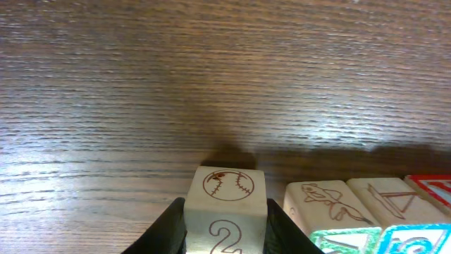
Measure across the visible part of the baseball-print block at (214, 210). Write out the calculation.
Physical size ≈ 2.9 cm
Edges: (184, 210), (266, 210)
Size in pixels = 266 - 184 = 82 px
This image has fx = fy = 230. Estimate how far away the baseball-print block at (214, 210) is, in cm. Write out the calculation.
Depth = focal length × physical size / size in pixels = 230 × 2.9 / 82 = 8.1 cm
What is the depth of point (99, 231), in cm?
12.2
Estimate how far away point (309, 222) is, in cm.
8.8
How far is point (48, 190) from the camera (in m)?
0.110
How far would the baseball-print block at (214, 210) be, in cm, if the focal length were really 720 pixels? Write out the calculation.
Depth = focal length × physical size / size in pixels = 720 × 2.9 / 82 = 25.5 cm
